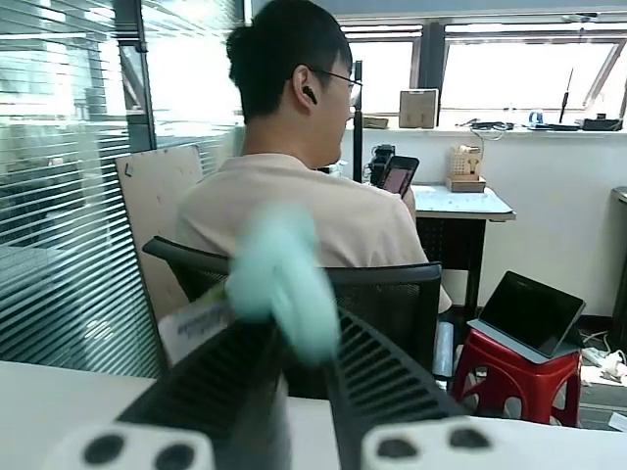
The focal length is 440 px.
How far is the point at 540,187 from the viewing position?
2167 mm

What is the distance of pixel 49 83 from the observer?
40.42 inches

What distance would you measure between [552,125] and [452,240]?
77.6 cm

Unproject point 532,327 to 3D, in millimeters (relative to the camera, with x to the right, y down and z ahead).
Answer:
(640, 282, 1355)

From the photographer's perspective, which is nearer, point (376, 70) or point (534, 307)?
point (534, 307)

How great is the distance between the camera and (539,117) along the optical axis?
2230 mm

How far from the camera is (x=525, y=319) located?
1.38 m

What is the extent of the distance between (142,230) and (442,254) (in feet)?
4.40

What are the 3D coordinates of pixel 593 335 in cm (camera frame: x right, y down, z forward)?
(133.9, 49.6, 219.7)

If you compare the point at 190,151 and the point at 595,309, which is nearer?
the point at 190,151

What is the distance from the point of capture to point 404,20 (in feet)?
7.21

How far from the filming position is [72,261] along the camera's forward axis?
1097 mm

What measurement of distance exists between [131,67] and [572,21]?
1.96m

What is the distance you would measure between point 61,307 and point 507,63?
218.6cm

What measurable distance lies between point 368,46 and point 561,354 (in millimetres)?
1793

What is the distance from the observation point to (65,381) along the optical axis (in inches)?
25.34

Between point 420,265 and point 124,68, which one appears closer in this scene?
point 420,265

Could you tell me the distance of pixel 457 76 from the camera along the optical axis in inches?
89.85

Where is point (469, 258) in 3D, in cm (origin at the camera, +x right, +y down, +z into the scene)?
(68.0, 11.0, 205.1)

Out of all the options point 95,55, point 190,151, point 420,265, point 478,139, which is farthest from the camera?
point 478,139

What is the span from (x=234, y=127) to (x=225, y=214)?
1479 millimetres

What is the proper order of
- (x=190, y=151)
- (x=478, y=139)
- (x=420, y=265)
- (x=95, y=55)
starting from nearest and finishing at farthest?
1. (x=420, y=265)
2. (x=95, y=55)
3. (x=190, y=151)
4. (x=478, y=139)

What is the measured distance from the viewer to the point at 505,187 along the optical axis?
86.50 inches
